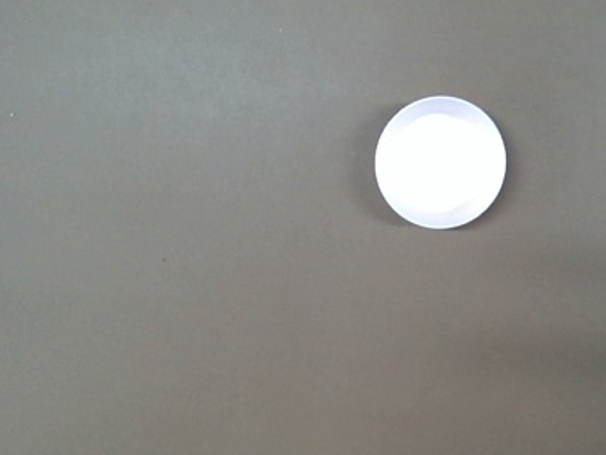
The white bowl at (440, 162) width? I need it in centimetres.
12.3 centimeters
